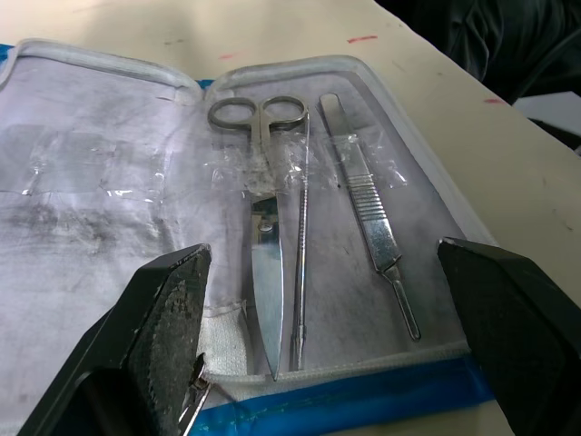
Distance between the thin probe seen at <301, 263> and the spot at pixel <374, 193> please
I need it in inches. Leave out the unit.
1.5
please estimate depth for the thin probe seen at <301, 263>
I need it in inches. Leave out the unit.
4.1
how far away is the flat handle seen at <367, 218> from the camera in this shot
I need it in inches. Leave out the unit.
4.5
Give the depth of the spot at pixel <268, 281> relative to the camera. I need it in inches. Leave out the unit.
3.9
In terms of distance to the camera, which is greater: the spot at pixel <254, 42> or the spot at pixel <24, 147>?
spot at pixel <254, 42>
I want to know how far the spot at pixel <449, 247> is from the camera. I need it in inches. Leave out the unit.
3.8
